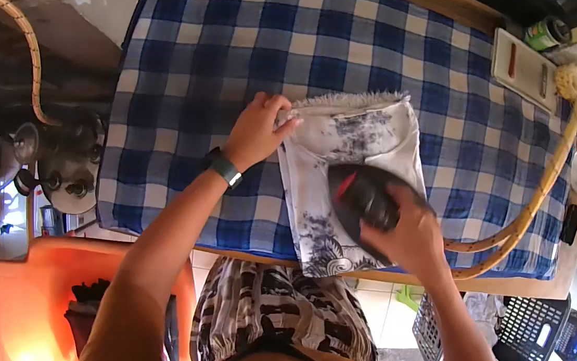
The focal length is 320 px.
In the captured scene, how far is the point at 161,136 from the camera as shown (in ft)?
1.709

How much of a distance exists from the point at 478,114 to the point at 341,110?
0.290 m

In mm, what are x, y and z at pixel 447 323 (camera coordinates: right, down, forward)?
(192, 173, 330)

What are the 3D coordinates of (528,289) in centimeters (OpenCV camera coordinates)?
(62.2, 27.0, 62.8)

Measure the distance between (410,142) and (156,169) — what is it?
44.0 centimetres

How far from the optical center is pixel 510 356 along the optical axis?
831 millimetres

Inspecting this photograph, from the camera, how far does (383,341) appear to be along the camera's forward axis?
131.8 centimetres

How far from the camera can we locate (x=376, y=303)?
132.8 centimetres

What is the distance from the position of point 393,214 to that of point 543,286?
2.015 feet

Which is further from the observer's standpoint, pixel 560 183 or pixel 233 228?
pixel 560 183

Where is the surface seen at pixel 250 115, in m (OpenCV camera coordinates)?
(-0.055, -0.094, 0.456)

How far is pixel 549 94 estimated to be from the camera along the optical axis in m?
0.550

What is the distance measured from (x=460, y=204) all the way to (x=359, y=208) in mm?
296

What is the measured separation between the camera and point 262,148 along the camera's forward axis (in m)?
0.452

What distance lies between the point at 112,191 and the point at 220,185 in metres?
0.250

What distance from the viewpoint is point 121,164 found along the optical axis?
52.0 centimetres

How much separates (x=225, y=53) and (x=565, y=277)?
986 millimetres

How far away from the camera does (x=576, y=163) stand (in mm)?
589

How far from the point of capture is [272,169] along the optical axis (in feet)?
1.769
